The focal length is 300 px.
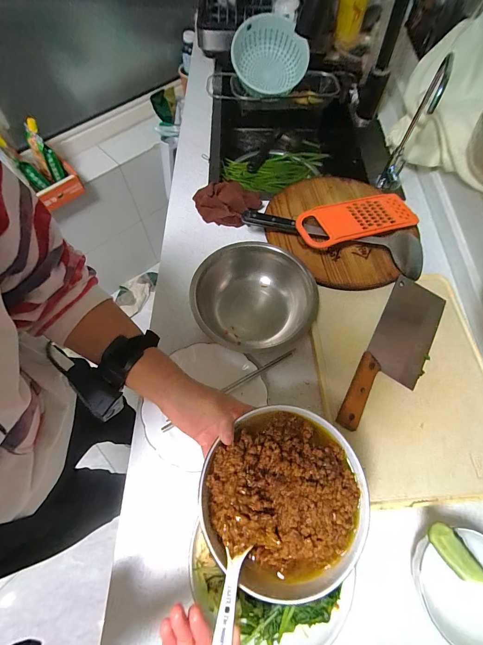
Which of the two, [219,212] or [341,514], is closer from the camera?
[341,514]

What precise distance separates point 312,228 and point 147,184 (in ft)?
2.640

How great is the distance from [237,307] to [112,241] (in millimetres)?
1074

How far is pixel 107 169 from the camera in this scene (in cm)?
111.4

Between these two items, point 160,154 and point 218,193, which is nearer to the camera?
point 218,193

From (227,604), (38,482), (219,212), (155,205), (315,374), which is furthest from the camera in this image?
(155,205)

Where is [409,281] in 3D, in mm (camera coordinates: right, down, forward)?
(315, -77, 559)

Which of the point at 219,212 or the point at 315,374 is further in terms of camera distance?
the point at 219,212

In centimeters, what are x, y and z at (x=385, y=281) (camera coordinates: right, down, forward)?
(26.9, -7.5, 55.3)

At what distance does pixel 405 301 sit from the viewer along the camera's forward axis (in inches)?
21.27

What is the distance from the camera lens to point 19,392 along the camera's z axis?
256mm

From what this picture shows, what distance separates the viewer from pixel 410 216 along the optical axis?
606 mm

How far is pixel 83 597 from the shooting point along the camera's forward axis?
3.210 ft

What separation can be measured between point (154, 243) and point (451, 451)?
131.4 centimetres

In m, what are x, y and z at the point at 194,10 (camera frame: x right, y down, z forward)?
(-0.162, -1.082, 1.032)

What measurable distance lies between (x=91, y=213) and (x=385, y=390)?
1.335m

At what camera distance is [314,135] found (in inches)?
41.83

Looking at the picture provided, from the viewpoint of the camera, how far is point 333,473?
0.960 feet

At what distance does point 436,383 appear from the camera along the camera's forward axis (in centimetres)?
48.0

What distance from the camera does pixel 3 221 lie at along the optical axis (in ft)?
0.782

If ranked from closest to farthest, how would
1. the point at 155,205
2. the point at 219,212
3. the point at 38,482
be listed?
the point at 38,482, the point at 219,212, the point at 155,205

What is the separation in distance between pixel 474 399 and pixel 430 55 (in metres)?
0.804

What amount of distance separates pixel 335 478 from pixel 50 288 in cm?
33.8
